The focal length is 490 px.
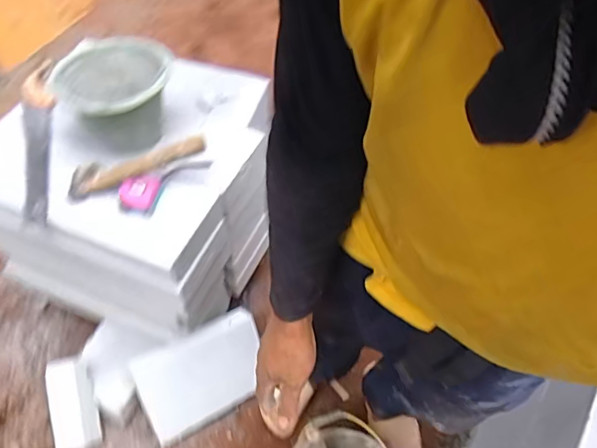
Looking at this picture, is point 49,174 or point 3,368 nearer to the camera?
point 49,174

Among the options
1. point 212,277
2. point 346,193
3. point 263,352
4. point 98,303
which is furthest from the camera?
point 98,303

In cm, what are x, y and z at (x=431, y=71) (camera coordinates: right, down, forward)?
(5.8, -6.7, 21.3)

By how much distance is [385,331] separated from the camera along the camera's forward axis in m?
0.62

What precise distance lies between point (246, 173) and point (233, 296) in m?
0.46

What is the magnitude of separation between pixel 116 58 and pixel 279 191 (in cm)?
84.1

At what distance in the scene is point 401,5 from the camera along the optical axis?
0.663ft

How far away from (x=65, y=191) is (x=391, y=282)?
0.81 metres

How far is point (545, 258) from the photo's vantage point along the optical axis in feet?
0.82

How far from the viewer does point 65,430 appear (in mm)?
1115

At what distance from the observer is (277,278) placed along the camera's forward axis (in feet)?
1.71

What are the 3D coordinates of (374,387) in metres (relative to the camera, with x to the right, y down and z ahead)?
(0.179, 0.386, 1.152)

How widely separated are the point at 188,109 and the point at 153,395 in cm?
73.6

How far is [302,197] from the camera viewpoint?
0.45 meters

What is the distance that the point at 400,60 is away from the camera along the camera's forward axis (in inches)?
8.60

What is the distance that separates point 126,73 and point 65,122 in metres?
0.18

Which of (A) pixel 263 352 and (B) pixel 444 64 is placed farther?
(A) pixel 263 352

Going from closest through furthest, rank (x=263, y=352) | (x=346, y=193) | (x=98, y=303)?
(x=346, y=193) < (x=263, y=352) < (x=98, y=303)

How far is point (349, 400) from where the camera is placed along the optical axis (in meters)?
1.28

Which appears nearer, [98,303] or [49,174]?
[49,174]

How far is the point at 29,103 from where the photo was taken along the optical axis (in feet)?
3.92

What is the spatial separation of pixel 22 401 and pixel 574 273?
1.27 m

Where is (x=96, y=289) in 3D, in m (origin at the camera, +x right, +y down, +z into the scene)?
(-0.519, 0.168, 1.253)
